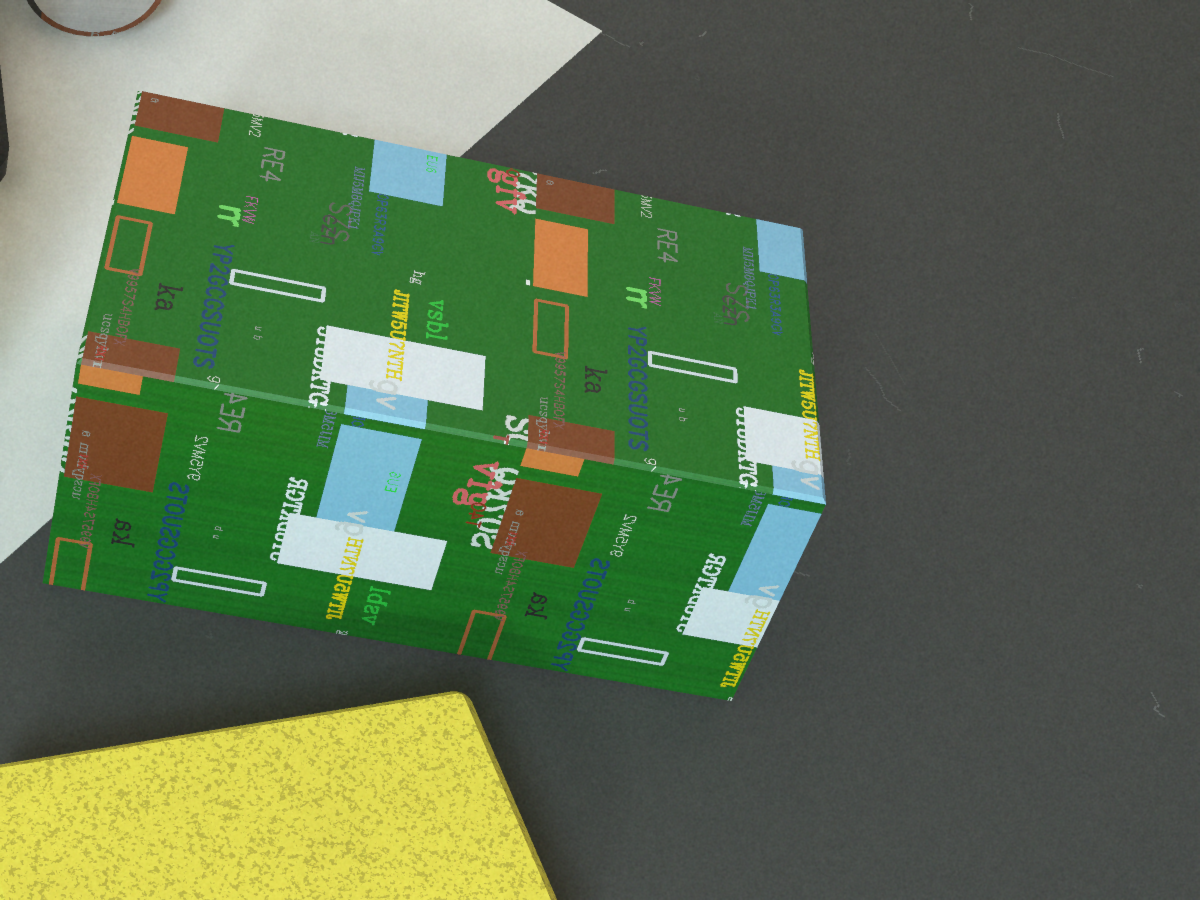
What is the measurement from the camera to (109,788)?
1.263ft

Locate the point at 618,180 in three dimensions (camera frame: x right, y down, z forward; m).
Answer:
(0.004, -0.064, 0.579)

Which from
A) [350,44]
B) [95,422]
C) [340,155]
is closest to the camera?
[95,422]

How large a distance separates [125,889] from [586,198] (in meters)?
0.170

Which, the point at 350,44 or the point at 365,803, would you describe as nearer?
the point at 365,803

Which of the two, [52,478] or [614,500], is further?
[52,478]

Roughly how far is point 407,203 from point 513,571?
0.240ft

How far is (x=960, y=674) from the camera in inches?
19.53

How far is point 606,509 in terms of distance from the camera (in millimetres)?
435

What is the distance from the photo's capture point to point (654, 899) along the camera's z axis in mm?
438

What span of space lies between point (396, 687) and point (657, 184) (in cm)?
17.4

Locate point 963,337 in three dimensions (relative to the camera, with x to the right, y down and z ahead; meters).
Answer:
(0.086, -0.027, 0.572)

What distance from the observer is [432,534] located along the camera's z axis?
44.0 cm

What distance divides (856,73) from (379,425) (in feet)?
0.848

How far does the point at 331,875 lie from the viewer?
0.385m

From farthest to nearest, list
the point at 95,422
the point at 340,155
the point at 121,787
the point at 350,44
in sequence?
the point at 350,44
the point at 340,155
the point at 95,422
the point at 121,787

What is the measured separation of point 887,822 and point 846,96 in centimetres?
23.1

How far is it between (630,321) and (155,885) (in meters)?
0.141

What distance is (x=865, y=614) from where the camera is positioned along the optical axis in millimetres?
501

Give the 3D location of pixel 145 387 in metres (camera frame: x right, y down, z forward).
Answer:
(-0.078, -0.011, 0.414)

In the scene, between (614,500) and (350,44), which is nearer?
(614,500)

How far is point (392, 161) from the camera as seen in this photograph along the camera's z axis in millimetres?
467

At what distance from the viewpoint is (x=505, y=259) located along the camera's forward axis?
1.496 feet
